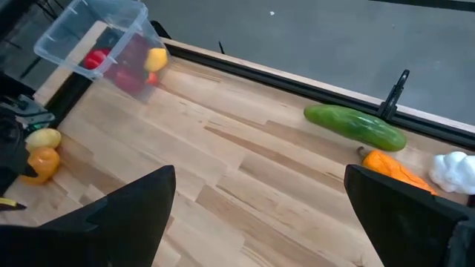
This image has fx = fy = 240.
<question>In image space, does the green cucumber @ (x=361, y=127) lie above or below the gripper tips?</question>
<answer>Above</answer>
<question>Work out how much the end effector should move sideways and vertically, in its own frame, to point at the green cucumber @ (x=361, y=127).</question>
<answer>Right: 0.180 m and down: 0.069 m</answer>
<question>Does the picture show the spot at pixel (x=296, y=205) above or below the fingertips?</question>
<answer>Below</answer>
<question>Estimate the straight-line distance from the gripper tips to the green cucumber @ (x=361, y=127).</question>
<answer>Approximately 0.329 m</answer>
